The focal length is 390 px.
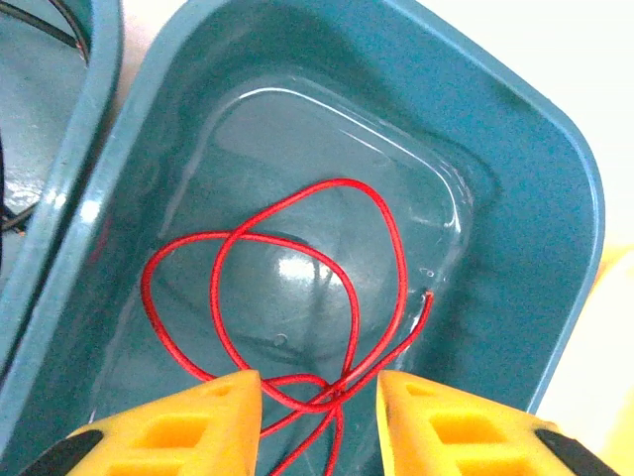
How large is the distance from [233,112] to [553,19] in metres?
0.173

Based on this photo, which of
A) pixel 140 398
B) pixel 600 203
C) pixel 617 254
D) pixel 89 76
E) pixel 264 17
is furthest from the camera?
pixel 617 254

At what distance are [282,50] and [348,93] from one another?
0.112 ft

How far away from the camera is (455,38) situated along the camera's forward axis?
111mm

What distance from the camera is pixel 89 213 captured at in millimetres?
90

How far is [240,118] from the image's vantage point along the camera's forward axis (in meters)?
0.155

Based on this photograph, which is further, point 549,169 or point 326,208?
point 326,208

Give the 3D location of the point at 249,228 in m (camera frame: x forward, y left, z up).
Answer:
(0.165, 0.029, 0.006)

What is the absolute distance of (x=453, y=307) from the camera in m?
0.189

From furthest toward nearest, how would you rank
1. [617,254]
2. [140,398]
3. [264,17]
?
[617,254], [140,398], [264,17]

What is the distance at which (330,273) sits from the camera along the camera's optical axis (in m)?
0.179

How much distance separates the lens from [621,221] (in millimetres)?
236

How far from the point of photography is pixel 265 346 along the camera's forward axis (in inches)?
6.91

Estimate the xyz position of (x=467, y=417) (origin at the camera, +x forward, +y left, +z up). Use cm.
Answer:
(7.1, -2.8, -3.2)

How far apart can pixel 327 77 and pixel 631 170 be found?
0.202 metres

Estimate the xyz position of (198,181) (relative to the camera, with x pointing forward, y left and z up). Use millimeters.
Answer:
(155, 47, 24)

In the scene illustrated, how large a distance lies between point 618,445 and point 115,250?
1.019 ft

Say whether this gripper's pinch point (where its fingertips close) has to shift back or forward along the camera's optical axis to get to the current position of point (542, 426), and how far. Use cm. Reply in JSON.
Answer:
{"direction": "back", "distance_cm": 2.9}

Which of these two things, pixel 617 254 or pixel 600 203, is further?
pixel 617 254

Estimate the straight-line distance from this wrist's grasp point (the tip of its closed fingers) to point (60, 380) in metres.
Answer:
0.082

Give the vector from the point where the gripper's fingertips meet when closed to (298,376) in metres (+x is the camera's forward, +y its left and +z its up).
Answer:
(0.076, 0.009, -0.023)

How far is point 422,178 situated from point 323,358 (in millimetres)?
97

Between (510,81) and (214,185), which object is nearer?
(510,81)

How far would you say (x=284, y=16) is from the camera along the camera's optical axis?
0.364ft

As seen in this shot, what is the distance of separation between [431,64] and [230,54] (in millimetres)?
64

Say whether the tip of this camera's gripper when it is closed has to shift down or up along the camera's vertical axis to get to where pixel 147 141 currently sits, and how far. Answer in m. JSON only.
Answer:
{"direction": "up", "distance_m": 0.062}

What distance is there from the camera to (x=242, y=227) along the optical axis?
0.528ft
